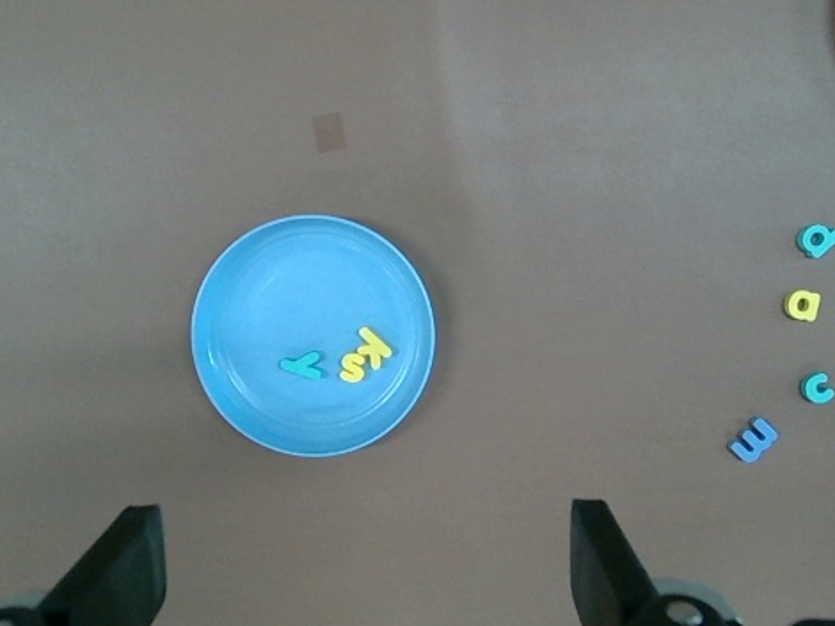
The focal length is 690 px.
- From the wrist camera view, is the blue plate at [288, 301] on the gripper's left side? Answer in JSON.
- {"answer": true}
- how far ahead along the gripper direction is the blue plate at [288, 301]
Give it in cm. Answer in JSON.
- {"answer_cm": 41.1}
